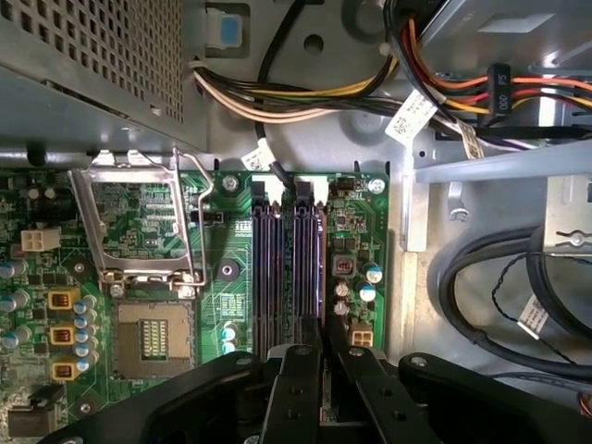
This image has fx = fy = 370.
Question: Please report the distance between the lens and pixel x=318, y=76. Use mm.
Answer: 185 millimeters.

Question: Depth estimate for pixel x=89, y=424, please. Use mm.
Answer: Somewhere near 78 millimeters.

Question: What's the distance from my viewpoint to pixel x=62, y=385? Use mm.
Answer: Estimated at 189 millimeters.

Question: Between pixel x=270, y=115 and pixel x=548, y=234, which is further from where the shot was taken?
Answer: Pixel x=270, y=115 is more distant.

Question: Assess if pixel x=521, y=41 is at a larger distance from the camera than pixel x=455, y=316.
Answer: no

